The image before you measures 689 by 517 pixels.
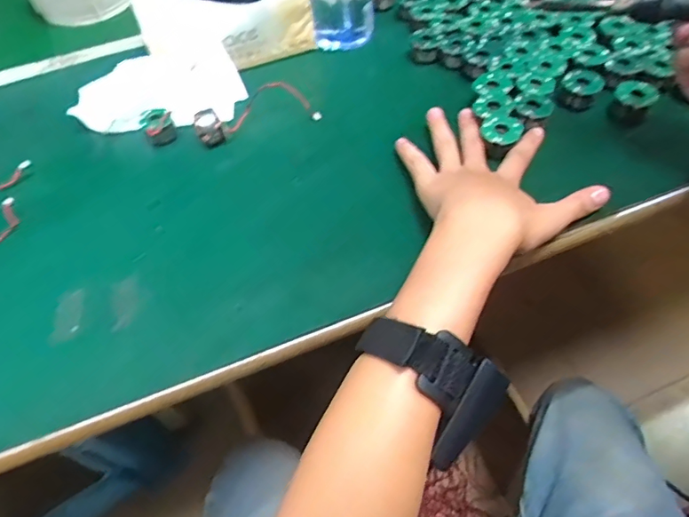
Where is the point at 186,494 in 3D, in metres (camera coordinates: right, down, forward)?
(-0.301, 0.448, 0.963)

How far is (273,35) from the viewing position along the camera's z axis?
497mm

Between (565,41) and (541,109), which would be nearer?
(541,109)

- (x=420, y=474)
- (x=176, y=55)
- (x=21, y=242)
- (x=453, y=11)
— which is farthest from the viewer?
(x=453, y=11)

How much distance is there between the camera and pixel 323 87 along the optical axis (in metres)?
0.565

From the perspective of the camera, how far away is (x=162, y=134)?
1.440 ft

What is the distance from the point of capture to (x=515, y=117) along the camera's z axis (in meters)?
0.412

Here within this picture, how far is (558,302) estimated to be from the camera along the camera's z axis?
1085 millimetres

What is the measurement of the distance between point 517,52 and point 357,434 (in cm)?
38.7

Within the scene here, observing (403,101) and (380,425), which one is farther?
(403,101)

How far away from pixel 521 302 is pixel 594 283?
0.503 feet

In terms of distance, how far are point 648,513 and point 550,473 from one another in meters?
0.098

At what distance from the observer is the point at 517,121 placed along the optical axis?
16.17 inches

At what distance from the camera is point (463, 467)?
961 millimetres

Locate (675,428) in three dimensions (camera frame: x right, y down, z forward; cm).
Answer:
(67.9, 34.9, 103.9)

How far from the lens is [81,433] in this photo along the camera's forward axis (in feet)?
0.997

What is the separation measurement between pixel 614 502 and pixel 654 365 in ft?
2.602

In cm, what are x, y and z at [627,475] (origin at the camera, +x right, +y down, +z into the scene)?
(28.3, 21.7, 50.7)

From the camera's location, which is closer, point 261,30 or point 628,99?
point 628,99

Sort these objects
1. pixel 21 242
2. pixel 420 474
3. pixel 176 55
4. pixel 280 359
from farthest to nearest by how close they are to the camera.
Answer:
pixel 176 55 > pixel 21 242 > pixel 280 359 > pixel 420 474

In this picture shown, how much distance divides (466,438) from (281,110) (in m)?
0.726

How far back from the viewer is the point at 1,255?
1.289ft

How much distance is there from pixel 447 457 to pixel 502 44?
0.757 m
